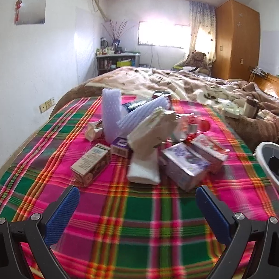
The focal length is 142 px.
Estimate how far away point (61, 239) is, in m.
0.13
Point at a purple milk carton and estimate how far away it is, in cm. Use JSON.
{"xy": [183, 165], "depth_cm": 19.6}
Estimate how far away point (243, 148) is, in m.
0.29
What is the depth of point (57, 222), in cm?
6.6
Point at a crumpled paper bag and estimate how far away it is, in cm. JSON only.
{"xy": [151, 133], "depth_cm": 21.6}
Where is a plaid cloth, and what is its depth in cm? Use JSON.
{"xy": [135, 232], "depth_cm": 14.9}
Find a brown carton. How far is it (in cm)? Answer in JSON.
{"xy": [91, 163], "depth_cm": 20.5}
